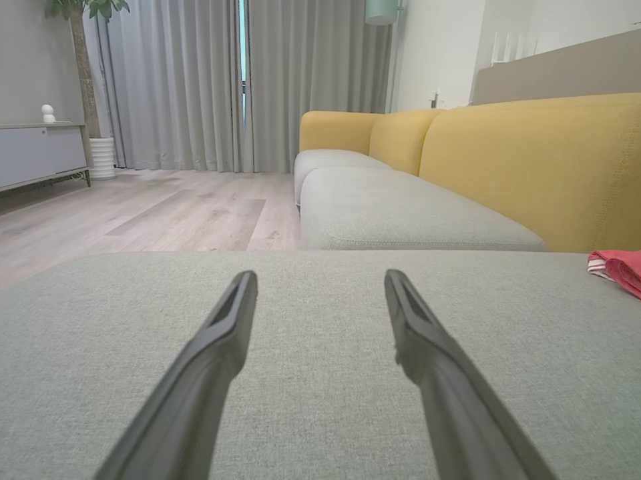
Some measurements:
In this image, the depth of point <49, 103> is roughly 8.5 ft.
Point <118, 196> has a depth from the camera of 7.9 ft.
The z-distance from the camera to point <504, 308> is 1.1 ft.
